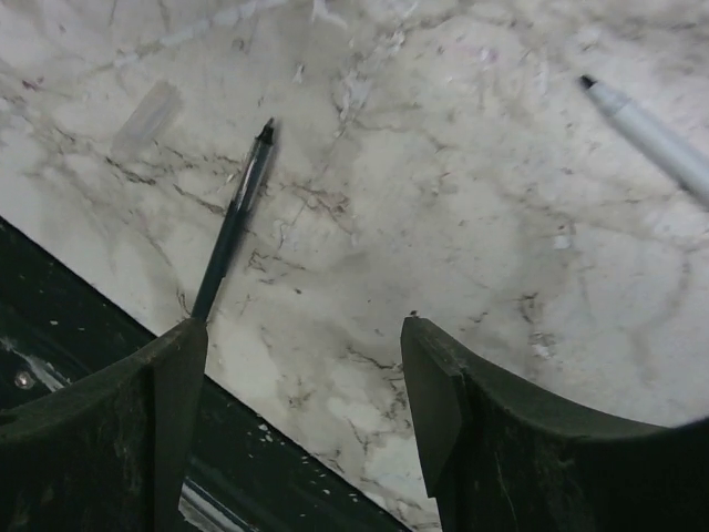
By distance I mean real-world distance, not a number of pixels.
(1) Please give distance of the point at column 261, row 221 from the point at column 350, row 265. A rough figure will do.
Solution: 0.05 metres
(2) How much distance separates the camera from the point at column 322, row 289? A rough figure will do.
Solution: 0.22 metres
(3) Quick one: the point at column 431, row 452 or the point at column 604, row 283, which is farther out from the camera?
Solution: the point at column 604, row 283
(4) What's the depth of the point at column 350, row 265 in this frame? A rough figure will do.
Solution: 0.21 metres
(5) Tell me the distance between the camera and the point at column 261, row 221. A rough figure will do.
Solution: 0.22 metres
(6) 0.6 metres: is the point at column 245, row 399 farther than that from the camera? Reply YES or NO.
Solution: NO
